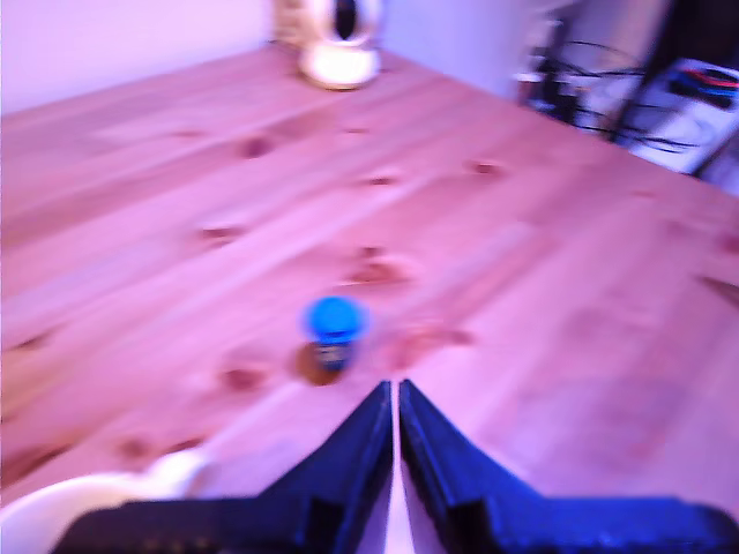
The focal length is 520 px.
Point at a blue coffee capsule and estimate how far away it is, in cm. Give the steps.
Location: (335, 316)
Endpoints: (335, 297), (335, 371)
Apparent size = 371 - 297 = 74 px
Physical size ≈ 4.8 cm
Depth = focal length · physical size / apparent size = 520 · 4.8 / 74 = 33.7 cm
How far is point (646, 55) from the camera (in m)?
1.417
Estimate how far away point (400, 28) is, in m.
0.904
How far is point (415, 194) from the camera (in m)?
0.490
